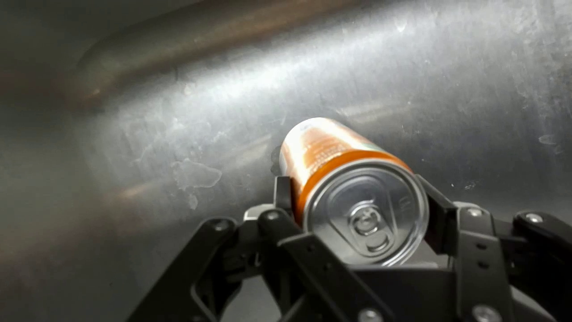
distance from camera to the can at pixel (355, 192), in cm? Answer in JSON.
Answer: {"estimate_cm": 14.3}
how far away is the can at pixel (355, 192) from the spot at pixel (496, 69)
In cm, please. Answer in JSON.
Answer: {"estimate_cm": 16.3}
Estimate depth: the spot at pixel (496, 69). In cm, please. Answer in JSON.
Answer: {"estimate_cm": 22.9}
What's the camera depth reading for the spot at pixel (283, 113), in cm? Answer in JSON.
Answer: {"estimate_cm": 22.9}
